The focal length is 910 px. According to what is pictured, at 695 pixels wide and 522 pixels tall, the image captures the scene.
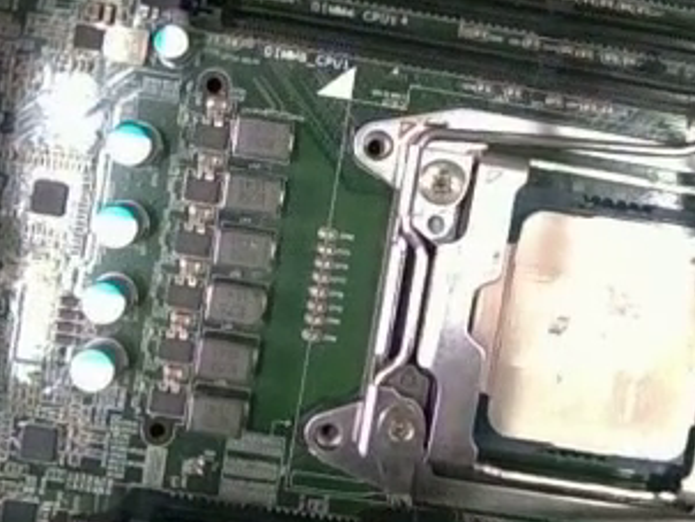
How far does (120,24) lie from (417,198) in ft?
0.213

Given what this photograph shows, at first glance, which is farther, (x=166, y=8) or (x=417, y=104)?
(x=417, y=104)

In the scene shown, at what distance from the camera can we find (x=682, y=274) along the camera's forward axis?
17.1 cm

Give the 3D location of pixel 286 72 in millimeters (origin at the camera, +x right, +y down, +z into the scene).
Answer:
(-12, -36, 172)

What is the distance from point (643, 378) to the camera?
0.566ft

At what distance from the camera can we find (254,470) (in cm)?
17.9

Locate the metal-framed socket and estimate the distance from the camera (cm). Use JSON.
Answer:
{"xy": [401, 323], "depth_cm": 17.3}

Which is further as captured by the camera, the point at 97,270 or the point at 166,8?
the point at 97,270

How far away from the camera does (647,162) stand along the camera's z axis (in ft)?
0.568

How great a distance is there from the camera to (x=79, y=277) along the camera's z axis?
17.4 cm

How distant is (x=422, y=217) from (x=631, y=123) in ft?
0.147

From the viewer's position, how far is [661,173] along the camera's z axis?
0.568ft

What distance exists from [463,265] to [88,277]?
0.071 m

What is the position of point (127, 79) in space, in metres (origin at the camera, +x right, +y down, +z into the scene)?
(-0.042, -0.034, 0.170)

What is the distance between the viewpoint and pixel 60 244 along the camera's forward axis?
0.173 meters

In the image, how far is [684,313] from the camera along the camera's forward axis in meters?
0.172

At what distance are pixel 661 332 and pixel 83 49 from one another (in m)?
0.121

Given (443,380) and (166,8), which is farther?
(443,380)
